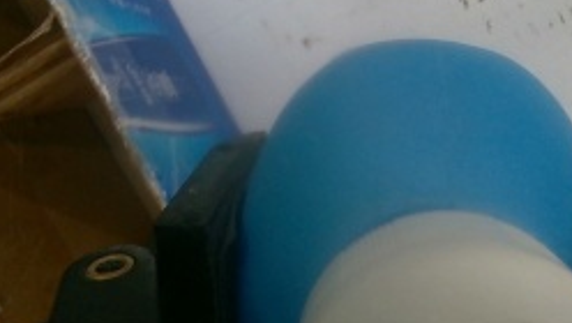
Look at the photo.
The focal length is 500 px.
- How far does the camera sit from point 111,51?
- 0.238m
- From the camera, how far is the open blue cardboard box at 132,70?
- 0.250m
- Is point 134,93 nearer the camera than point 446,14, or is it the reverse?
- point 134,93
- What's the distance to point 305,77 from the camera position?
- 0.366m
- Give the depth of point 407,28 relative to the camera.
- 0.351m
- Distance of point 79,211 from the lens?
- 0.328m
